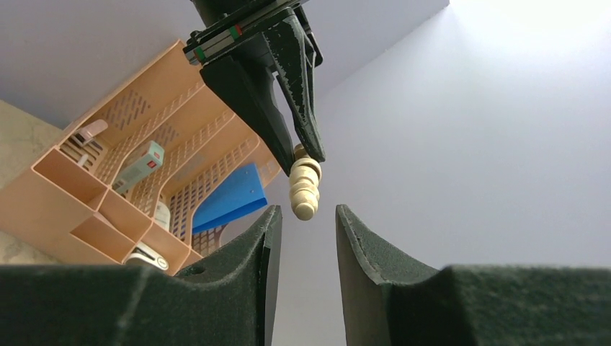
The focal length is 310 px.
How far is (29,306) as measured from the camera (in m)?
0.031

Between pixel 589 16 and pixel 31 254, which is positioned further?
pixel 589 16

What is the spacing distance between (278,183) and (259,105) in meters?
0.680

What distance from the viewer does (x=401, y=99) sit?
790mm

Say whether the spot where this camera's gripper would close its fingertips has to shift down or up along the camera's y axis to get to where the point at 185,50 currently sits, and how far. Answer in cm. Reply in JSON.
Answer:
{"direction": "up", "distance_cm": 9.0}

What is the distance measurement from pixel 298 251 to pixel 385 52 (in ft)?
1.934

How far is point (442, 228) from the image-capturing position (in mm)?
622

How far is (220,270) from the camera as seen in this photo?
72mm

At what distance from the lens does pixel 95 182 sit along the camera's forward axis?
1.421 feet

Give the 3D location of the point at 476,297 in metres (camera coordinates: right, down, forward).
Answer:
(0.017, 0.012, 0.032)

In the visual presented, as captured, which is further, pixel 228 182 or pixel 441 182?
pixel 228 182

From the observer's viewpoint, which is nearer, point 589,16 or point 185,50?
point 185,50

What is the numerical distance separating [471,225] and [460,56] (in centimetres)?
42.7

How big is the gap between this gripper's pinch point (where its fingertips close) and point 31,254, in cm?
42.3

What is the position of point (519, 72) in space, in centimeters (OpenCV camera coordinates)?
(45.4, -23.1, 67.7)

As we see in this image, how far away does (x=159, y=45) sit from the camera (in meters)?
0.590

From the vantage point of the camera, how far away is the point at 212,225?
62.6 cm

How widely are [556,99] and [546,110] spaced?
2.9 centimetres

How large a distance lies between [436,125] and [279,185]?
421mm

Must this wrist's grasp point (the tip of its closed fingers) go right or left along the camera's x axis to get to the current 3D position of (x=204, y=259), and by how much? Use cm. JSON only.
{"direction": "left", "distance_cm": 2.7}

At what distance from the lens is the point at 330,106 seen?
884 mm

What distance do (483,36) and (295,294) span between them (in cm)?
76.5

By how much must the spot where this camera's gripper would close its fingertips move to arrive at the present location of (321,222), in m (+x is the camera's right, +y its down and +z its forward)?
(0.027, 0.092, 0.611)

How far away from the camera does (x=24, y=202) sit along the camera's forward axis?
36.3cm

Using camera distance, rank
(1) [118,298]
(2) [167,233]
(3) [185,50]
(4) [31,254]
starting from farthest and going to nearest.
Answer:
(2) [167,233], (4) [31,254], (3) [185,50], (1) [118,298]

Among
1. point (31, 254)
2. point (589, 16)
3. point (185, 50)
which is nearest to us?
point (185, 50)

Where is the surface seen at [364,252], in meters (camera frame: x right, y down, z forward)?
(0.015, 0.021, 0.086)
